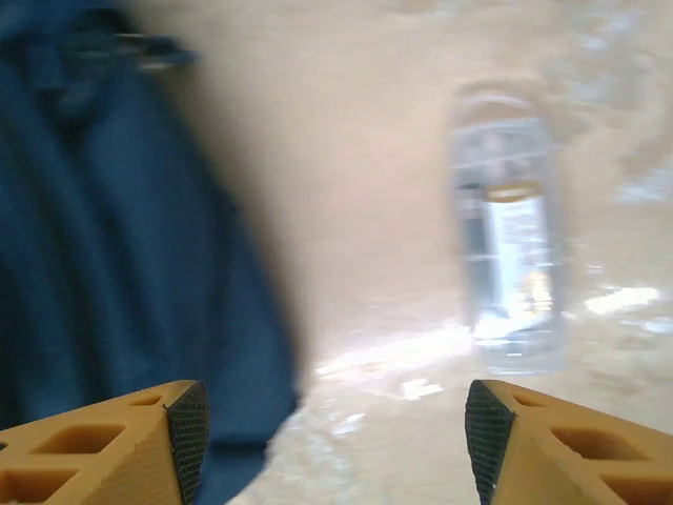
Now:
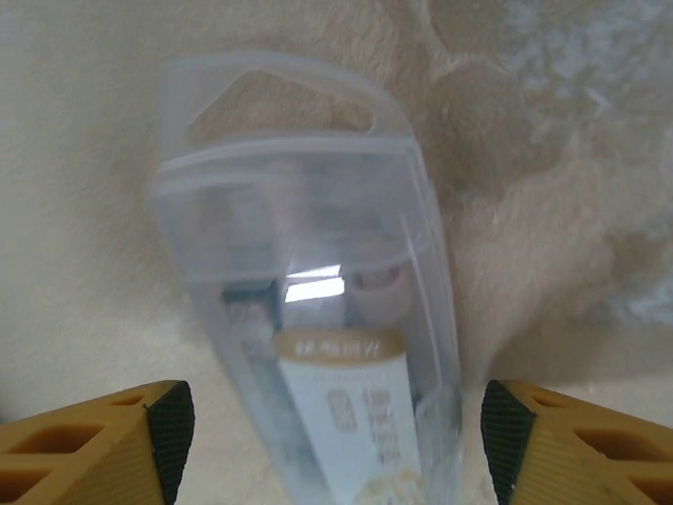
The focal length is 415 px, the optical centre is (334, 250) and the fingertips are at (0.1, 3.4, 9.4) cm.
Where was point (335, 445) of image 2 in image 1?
[504, 250]
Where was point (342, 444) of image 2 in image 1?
[507, 250]
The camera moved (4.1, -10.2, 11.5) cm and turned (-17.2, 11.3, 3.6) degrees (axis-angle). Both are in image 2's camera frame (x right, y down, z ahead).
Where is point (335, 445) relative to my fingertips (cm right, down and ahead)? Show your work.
Match in image 1: (504, 250)
Lens distortion: small
Corrected for the turn = (504, 250) rotated by (17.2, -11.3, -3.6) degrees = (416, 117)
Shift in y = 117 − 445 = -328 px
Pixels from centre = 117 − 250 = -133 px
Depth = (focal length × move down − pixels from centre × move ahead) / shift = (415 × (-10.2) − (-133) × 11.5) / (-328) = (-4233 − (-1529.5)) / (-328) = -2703.5 / (-328) = 8.2 cm
Right of the camera = (x − centre x) × depth / focal length = (335 − 334) × 8.2 / 415 = 0.0 cm
Down from the camera = (y − centre y) × depth / focal length = (445 − 250) × 8.2 / 415 = 3.9 cm
From the fingertips = (right, down, depth) − fingertips = (0.0, 3.9, 8.2) − (0.1, 3.4, 9.4) = (-0.1, 0.5, -1.2) cm
Between the fingers? yes
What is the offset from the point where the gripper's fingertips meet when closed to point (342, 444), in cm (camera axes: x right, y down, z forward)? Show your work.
Match in image 1: (507, 250)
Lens distortion: small
Corrected for the turn = (507, 250) rotated by (17.2, -11.3, -3.6) degrees = (418, 117)
Shift in y = 117 − 444 = -327 px
Pixels from centre = 117 − 250 = -133 px
Depth = (focal length × move down − pixels from centre × move ahead) / shift = (415 × (-10.2) − (-133) × 11.5) / (-327) = (-4233 − (-1529.5)) / (-327) = -2703.5 / (-327) = 8.3 cm
Right of the camera = (x − centre x) × depth / focal length = (342 − 334) × 8.3 / 415 = 0.2 cm
Down from the camera = (y − centre y) × depth / focal length = (444 − 250) × 8.3 / 415 = 3.9 cm
From the fingertips = (right, down, depth) − fingertips = (0.2, 3.9, 8.3) − (0.1, 3.4, 9.4) = (0.1, 0.5, -1.1) cm
Between the fingers? yes
